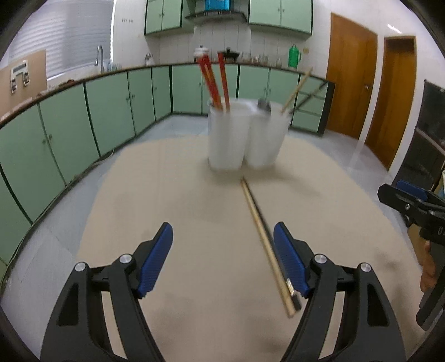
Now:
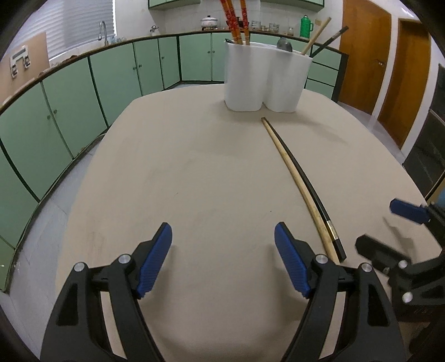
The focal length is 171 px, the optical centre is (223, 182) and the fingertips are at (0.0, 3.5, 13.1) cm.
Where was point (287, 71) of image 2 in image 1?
[266, 132]
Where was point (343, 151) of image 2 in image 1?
[316, 206]
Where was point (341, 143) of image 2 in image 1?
[317, 197]
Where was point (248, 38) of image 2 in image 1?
[229, 104]
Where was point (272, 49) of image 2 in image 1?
[251, 113]
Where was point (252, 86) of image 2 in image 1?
[233, 148]
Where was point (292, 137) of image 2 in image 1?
[268, 198]
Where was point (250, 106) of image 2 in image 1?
[231, 164]
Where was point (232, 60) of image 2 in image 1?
[214, 125]
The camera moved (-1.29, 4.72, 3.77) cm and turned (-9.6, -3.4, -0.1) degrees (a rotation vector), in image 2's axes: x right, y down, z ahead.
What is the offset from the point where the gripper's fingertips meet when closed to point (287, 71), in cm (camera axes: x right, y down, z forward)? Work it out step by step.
Same point in image 1: (266, 132)
Lens distortion: too large to triangulate
Estimated depth ≈ 22.3 cm
Right of the camera ≈ 10.5 cm
Down from the camera ≈ -18.2 cm
Offset = (right, down, depth) − fingertips = (10.5, -18.2, 22.3) − (0.0, 3.5, 13.1) = (10.5, -21.7, 9.2) cm
If I closed now, would that point be between the fingertips? no
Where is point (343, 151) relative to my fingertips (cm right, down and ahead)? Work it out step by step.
Same point in image 1: (316, 206)
Lens distortion: too large to triangulate
Estimated depth ≈ 21.8 cm
Right of the camera ≈ 18.8 cm
Down from the camera ≈ -5.0 cm
Offset = (right, down, depth) − fingertips = (18.8, -5.0, 21.8) − (0.0, 3.5, 13.1) = (18.8, -8.5, 8.7) cm
If I closed now, would that point be between the fingertips? no
